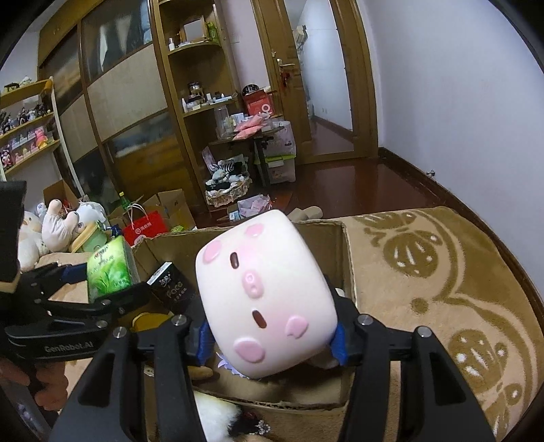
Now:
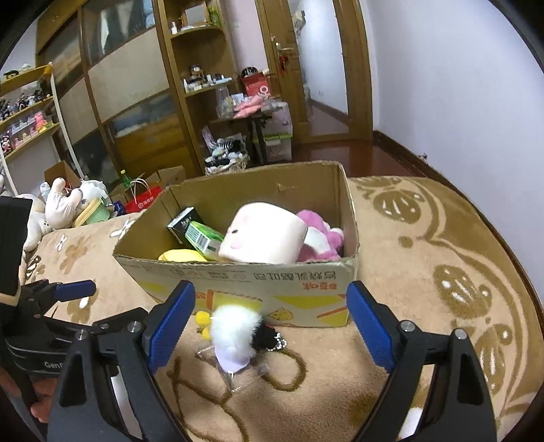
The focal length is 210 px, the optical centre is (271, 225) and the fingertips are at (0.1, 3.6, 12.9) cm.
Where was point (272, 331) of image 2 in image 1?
[253, 421]
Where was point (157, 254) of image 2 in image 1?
[134, 315]
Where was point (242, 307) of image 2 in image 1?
[217, 401]
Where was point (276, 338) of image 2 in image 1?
[258, 426]
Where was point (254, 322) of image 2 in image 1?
[230, 417]
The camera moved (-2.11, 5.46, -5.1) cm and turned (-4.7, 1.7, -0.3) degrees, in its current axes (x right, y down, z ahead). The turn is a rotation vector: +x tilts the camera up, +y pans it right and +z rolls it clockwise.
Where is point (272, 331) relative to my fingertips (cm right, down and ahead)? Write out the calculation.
Match in image 1: (253, 421)
Lens distortion: too large to triangulate
Estimated depth ≈ 18.3 cm
Right of the camera ≈ 0.1 cm
Down from the camera ≈ 10.1 cm
From the fingertips = (right, down, depth) − fingertips = (0.1, 10.1, 18.3) − (0.1, 3.6, 12.9) = (0.0, 6.5, 5.4) cm
Between the fingers? no
